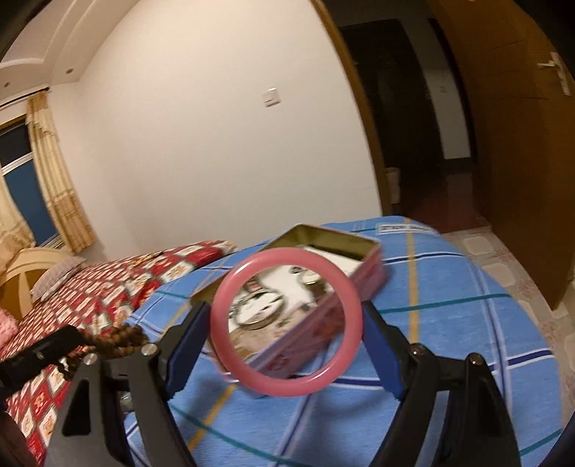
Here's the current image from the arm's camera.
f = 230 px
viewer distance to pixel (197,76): 1143 mm
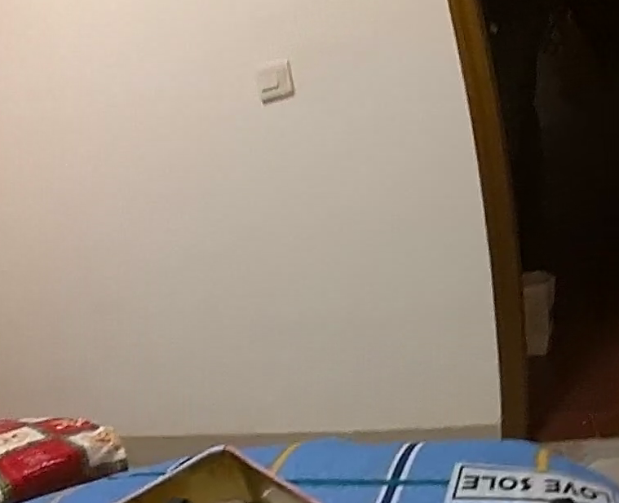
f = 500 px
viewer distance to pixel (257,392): 1416 mm
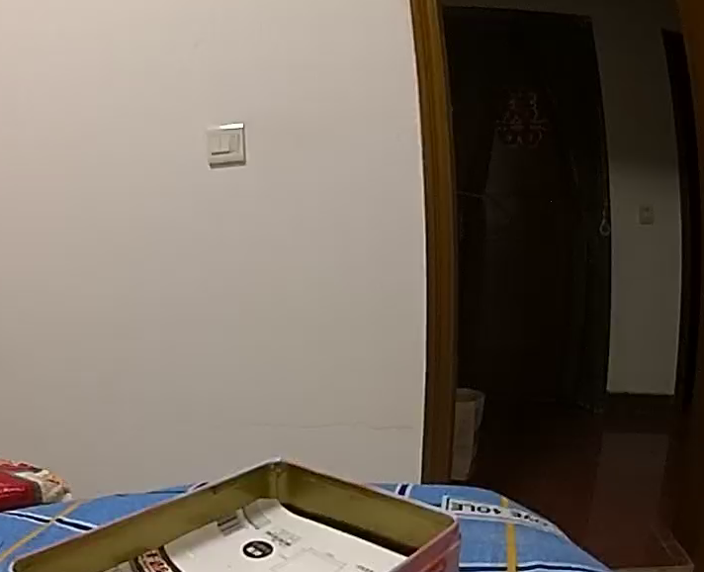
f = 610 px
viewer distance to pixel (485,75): 2965 mm
